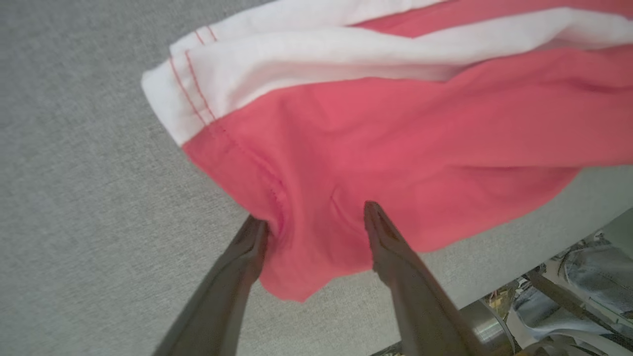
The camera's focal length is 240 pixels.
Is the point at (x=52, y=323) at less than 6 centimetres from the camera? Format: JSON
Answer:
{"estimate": false}
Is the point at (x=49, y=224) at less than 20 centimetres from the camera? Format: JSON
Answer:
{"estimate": true}
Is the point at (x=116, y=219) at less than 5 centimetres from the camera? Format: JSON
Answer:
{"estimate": false}
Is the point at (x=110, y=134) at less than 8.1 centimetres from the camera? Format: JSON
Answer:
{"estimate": false}
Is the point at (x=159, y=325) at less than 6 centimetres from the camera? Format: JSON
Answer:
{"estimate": false}
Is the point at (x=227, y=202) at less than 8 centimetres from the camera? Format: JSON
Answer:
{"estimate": false}
